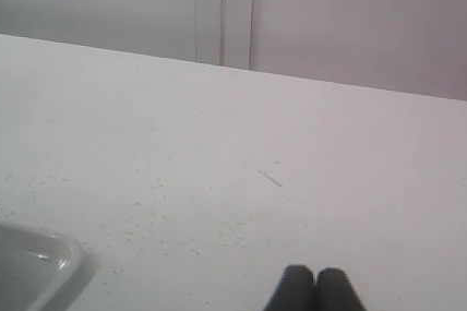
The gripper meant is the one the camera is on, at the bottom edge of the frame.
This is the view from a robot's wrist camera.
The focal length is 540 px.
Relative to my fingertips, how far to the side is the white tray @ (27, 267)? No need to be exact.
left 19 centimeters
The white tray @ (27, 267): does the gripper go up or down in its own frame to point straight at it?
down
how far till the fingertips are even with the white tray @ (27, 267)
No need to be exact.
23 centimeters
